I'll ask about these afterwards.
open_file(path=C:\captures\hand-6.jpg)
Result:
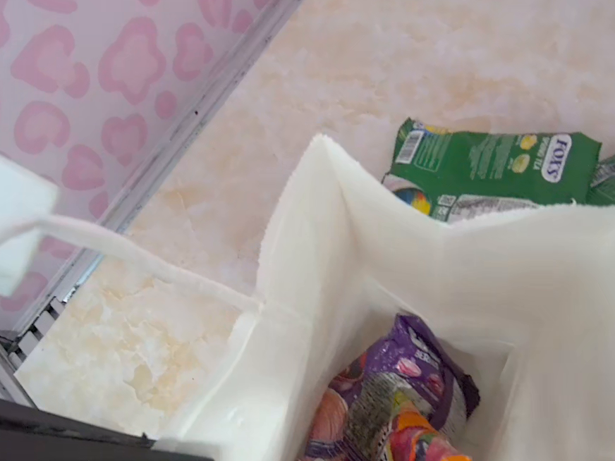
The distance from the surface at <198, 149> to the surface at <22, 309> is 12 inches.
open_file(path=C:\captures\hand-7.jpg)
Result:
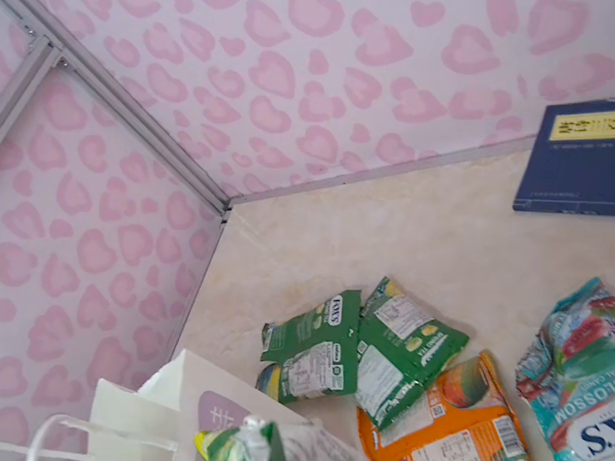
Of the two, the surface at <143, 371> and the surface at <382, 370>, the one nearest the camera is the surface at <382, 370>.
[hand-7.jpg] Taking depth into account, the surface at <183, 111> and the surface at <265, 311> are 14 inches apart.
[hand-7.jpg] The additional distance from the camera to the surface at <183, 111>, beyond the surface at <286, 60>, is 6 inches.
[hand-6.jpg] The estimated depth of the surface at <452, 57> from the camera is 21 inches.
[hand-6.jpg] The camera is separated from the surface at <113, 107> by 22 inches.
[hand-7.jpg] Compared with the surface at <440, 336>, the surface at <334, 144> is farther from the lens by 11 inches.
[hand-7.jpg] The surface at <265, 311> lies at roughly 29 inches from the camera.
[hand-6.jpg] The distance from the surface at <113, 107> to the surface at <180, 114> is 4 inches.
